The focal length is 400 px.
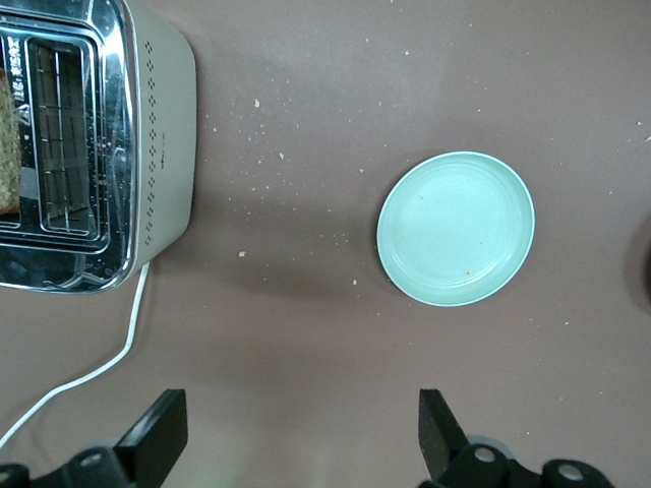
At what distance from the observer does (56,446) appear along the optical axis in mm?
581

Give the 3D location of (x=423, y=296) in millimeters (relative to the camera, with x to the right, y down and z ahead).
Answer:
(125, 64, 520)

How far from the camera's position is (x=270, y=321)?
536 millimetres

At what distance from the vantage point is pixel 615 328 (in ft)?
1.853

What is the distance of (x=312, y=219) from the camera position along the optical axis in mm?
498

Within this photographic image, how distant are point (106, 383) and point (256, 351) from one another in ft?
0.721

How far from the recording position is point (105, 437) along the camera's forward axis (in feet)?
1.903

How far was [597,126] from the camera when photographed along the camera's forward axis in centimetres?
48.0

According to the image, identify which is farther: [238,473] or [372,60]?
[238,473]

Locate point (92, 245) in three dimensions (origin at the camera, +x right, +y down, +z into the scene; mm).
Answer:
(-188, -2, 310)

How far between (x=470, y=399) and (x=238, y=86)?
0.537 meters

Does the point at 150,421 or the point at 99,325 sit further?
the point at 99,325

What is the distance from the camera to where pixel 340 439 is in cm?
60.0

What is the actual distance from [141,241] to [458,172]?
0.360 meters

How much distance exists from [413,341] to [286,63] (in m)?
0.395

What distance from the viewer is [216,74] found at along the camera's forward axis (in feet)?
1.457

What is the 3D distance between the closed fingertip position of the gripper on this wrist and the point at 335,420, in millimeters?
468

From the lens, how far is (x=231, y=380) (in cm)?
56.1

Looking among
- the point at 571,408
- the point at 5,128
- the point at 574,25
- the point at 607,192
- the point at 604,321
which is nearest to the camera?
the point at 5,128

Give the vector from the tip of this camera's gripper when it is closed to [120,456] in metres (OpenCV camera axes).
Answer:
(-0.049, -0.003, -0.054)

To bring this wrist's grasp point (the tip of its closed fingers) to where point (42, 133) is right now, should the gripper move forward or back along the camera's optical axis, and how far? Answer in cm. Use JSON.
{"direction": "forward", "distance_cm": 12.7}

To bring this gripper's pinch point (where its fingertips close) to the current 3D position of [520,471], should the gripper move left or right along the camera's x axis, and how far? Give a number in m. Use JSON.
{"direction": "right", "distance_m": 0.061}

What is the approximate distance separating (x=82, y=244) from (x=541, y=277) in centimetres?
53.7

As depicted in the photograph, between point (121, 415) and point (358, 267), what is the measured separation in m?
0.408

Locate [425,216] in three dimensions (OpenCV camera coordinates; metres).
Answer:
(0.122, -0.040, 0.497)

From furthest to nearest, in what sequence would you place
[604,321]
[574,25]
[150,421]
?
[604,321], [574,25], [150,421]

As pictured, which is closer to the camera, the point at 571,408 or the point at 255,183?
the point at 255,183
